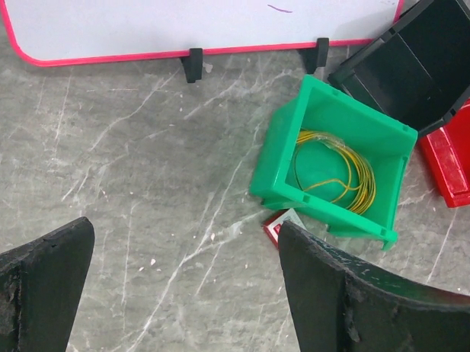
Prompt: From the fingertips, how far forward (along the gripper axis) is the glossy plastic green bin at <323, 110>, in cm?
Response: 19.8 cm

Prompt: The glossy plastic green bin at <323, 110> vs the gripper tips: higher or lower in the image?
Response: higher

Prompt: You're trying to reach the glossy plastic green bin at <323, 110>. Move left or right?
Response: right

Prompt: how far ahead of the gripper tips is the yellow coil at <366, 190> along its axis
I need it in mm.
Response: 161 mm

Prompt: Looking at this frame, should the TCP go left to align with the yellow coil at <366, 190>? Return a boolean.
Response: false

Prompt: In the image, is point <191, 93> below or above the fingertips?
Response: above

